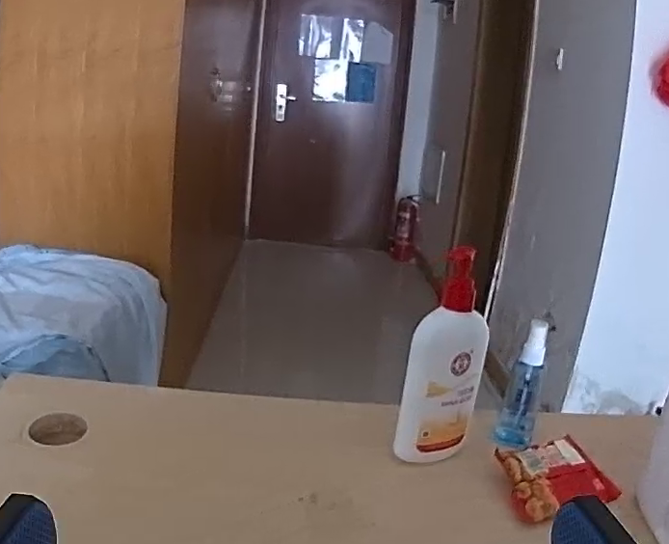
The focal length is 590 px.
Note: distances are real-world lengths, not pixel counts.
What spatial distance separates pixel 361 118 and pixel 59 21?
2.762 meters

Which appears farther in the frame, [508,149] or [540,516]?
[508,149]

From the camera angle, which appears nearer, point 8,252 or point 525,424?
point 525,424

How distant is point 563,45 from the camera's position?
1.942 m

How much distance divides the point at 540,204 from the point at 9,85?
1.847 m

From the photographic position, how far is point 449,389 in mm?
497

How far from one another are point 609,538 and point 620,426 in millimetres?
616

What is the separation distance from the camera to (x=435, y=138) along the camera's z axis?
3.805m

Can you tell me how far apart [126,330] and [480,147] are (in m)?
2.159

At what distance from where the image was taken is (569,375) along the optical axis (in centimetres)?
176.4

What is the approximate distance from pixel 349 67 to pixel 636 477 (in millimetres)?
3784

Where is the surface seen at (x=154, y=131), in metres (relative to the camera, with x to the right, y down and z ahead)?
(-0.498, -0.401, 1.585)

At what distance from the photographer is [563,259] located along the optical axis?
189.7 centimetres

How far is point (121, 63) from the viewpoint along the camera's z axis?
4.992 feet

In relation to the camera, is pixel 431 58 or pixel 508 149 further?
pixel 431 58

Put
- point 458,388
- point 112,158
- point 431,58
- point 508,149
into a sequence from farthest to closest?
point 431,58 > point 508,149 > point 112,158 > point 458,388

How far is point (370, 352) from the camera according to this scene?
2.592 meters

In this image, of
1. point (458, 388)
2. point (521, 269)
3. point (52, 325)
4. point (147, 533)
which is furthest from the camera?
point (521, 269)

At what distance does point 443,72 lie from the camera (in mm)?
3645

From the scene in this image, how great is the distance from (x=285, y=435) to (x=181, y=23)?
1.331 metres

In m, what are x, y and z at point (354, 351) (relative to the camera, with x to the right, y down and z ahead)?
(0.087, 0.346, 2.575)

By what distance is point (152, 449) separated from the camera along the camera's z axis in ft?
1.627

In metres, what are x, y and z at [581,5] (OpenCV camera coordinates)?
(0.853, -0.929, 1.774)
